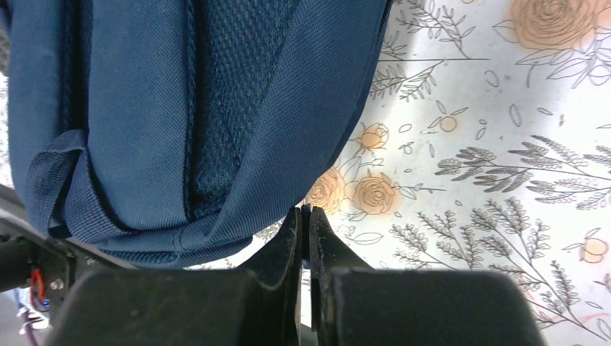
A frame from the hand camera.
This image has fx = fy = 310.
From this vantage point, how far off is the spot at pixel <67, 111>? Roughly is fine. 183 mm
Work out whether the spot at pixel <253, 251> or the spot at pixel <16, 270> is the more distant one. the spot at pixel <16, 270>
As seen in the photo, which lies farther from the camera: the spot at pixel <195, 169> or the spot at pixel <436, 219>? the spot at pixel <436, 219>
What's the distance from my viewpoint to the spot at pixel <265, 30>? Roughly is fine. 134 mm
I want to know how far the spot at pixel <516, 195> is from the camera. Roughly is fine. 177 mm
How far apart are the spot at pixel <195, 169> and the spot at pixel <16, 270> in real space, point to point? Roughly is fine. 427 mm
Estimate the distance that separates the spot at pixel <67, 111> and the spot at pixel <516, 195>. Roughly is fine. 268 mm
distance from the spot at pixel <436, 219> to the spot at pixel <253, 251>? Roughly is fine. 148 mm
